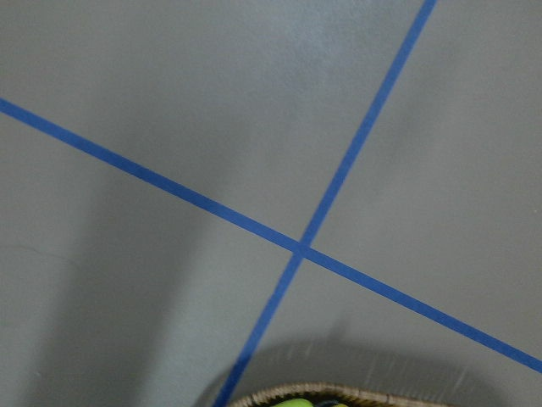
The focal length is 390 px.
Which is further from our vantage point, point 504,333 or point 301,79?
point 504,333

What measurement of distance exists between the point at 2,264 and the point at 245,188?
0.201m

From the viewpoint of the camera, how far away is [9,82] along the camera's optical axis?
305 mm

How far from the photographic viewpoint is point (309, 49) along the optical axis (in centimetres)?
32.5

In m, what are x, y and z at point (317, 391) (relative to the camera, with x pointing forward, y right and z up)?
(0.297, 0.035, -0.144)

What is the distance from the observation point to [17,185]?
308 millimetres

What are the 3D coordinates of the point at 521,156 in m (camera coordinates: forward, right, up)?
(0.345, 0.222, 0.040)

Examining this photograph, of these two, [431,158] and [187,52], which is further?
[431,158]

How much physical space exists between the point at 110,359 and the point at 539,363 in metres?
0.379

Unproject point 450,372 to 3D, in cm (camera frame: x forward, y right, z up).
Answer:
(34.7, 16.0, -15.2)

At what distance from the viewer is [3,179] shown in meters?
0.307

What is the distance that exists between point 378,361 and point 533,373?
14.7 centimetres

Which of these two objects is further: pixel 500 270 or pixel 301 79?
pixel 500 270

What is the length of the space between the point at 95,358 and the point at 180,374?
0.070 m

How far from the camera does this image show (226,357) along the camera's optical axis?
0.327 meters

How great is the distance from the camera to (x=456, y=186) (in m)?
0.341

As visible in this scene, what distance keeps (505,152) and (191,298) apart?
299 millimetres

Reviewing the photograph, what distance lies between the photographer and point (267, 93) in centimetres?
32.3

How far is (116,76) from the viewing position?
0.312 metres

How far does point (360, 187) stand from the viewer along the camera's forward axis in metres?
0.333

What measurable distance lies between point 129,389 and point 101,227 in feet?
0.444
